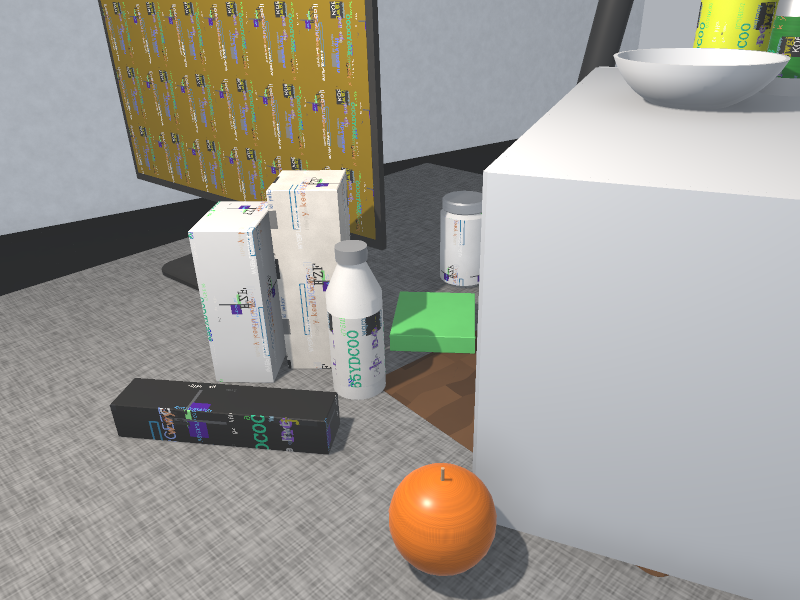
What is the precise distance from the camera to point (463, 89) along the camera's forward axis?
4.639m

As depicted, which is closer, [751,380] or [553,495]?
[751,380]

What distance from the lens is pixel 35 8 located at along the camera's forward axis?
10.166 feet

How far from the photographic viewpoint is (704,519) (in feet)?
1.313

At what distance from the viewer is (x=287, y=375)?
66.1 centimetres

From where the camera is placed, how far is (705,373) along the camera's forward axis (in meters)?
0.358

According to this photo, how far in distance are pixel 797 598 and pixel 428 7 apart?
4411 millimetres

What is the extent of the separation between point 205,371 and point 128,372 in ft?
0.274

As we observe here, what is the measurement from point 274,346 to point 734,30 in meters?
0.532

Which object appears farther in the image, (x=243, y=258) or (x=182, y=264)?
(x=182, y=264)

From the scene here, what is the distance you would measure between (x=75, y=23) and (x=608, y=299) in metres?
3.649

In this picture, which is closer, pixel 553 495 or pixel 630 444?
pixel 630 444

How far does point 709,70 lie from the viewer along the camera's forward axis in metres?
0.462

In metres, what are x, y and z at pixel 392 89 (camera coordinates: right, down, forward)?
(-0.052, -1.456, 4.324)

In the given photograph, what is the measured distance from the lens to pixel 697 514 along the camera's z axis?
1.314ft

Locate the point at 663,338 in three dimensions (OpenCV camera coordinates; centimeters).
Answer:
(15.1, 2.2, 35.9)

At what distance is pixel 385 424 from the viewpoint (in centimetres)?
58.4
